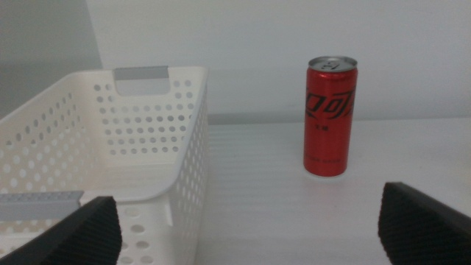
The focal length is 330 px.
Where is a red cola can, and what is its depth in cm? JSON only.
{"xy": [333, 72], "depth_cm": 36.4}
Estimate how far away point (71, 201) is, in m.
0.21
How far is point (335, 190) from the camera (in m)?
0.43
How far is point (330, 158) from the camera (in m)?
0.42
